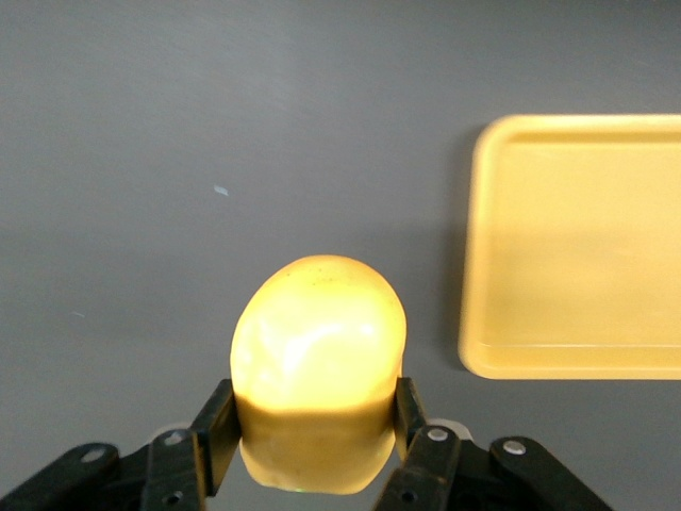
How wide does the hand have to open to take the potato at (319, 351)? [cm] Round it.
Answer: About 6 cm.
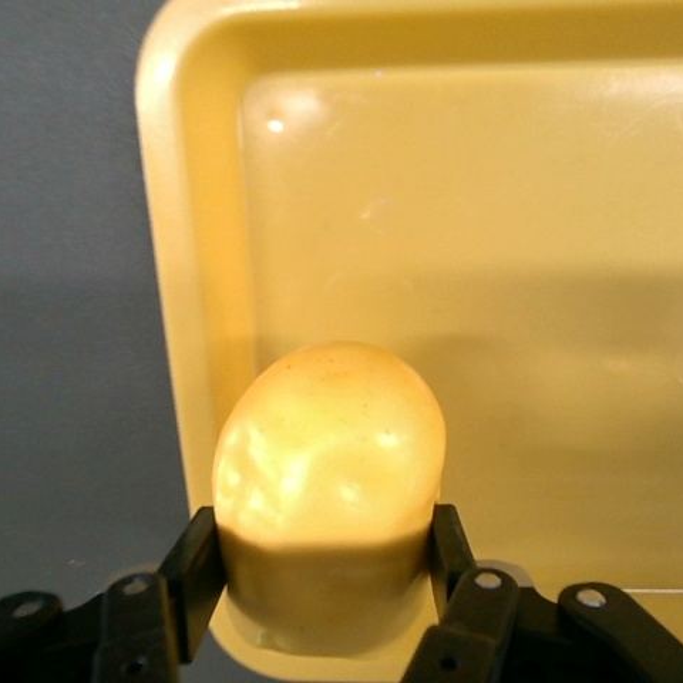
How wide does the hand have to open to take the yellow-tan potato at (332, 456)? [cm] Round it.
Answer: About 6 cm.
